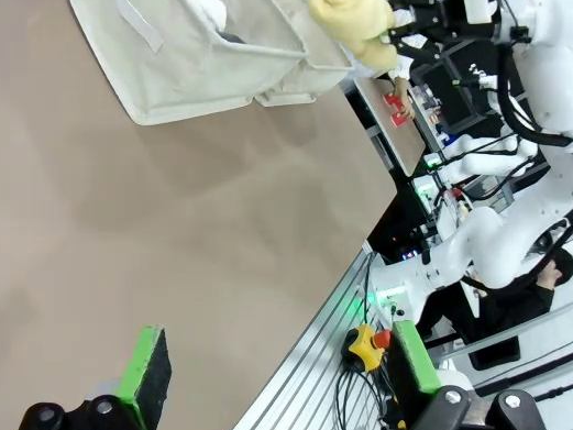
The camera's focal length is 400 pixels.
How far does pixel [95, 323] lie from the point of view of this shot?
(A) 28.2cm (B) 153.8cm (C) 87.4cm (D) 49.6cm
(A)
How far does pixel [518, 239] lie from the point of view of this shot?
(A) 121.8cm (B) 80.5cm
(B)
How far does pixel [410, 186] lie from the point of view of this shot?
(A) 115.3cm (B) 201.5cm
(B)
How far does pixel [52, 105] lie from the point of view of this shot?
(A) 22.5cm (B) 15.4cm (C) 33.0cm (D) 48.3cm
(C)
